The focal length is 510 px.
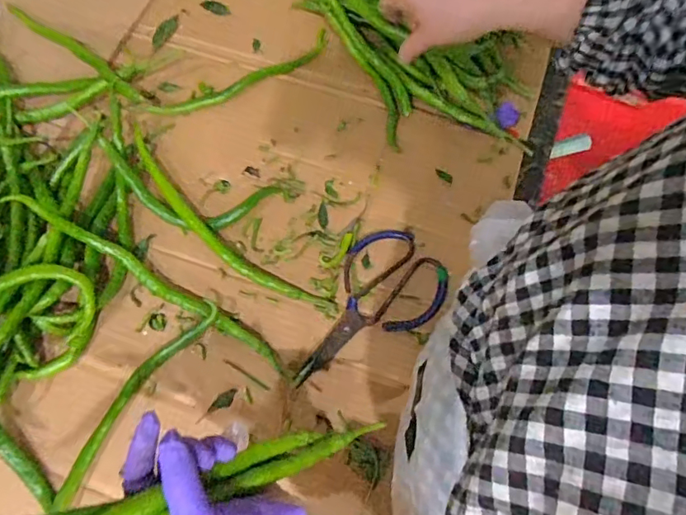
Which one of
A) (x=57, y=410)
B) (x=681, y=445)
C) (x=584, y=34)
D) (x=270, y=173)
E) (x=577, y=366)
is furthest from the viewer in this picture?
(x=270, y=173)

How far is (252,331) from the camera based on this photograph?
1.639 ft

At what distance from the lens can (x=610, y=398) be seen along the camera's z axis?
0.200 meters

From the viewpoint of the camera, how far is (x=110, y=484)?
17.89 inches

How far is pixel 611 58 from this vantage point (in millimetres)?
401

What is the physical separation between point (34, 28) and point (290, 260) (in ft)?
1.448

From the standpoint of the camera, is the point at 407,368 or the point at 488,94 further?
the point at 488,94

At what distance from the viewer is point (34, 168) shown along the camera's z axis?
51.9 cm

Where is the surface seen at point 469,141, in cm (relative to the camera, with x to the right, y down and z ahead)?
(14.2, -13.2, 58.9)

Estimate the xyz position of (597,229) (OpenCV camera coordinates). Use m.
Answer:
(0.110, -0.012, 0.230)

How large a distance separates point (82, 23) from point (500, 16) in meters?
0.505

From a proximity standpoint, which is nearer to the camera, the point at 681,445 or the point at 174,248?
the point at 681,445

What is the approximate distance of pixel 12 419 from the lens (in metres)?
0.459

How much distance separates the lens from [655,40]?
38.4cm

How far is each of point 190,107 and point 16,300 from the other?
11.14 inches

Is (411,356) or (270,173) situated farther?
(270,173)

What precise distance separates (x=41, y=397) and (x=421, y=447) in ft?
1.197

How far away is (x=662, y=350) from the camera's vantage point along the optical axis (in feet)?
0.634

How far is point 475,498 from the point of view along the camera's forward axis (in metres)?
0.230

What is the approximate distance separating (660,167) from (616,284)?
51 mm

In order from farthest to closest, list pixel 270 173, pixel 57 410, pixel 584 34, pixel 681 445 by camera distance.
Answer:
pixel 270 173 → pixel 57 410 → pixel 584 34 → pixel 681 445

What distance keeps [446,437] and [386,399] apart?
172 mm

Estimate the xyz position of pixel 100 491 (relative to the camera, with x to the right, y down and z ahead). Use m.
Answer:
(-0.219, 0.210, 0.448)
